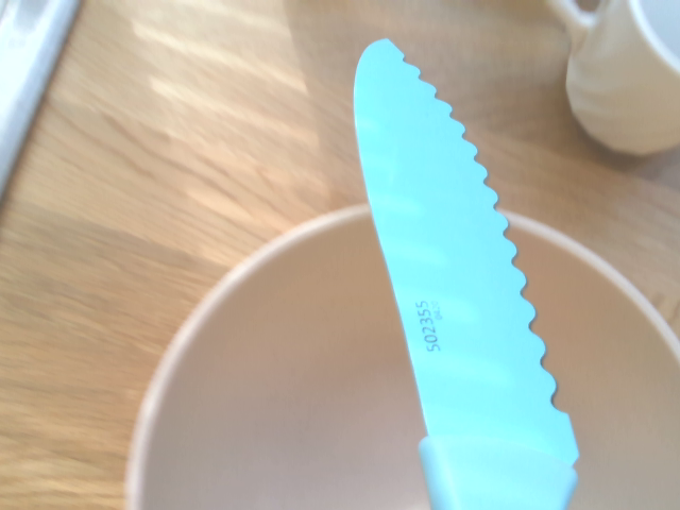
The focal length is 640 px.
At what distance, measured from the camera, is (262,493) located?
0.25 meters

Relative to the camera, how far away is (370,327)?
266mm

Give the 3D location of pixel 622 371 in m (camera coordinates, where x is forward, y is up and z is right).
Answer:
(0.234, -0.044, 0.101)

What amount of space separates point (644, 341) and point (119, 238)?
219mm

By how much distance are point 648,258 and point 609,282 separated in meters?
0.10

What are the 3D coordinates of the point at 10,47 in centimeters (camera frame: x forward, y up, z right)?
(29.7, 9.2, -15.1)

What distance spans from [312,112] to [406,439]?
0.15m

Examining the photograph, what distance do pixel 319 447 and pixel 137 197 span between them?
0.453ft

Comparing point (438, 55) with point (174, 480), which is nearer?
point (174, 480)

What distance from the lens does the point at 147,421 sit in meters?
0.20

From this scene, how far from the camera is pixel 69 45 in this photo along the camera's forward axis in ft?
0.99

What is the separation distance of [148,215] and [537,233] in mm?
171

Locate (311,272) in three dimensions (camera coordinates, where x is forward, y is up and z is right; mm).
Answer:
(230, -8, -11)

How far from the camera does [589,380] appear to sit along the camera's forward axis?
9.57 inches

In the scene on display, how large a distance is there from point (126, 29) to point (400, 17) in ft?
0.43

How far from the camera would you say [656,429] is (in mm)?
229

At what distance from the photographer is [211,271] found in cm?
29.2

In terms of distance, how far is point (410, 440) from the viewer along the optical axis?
0.28m

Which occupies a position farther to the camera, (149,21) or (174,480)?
(149,21)

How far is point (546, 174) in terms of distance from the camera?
30.8 cm
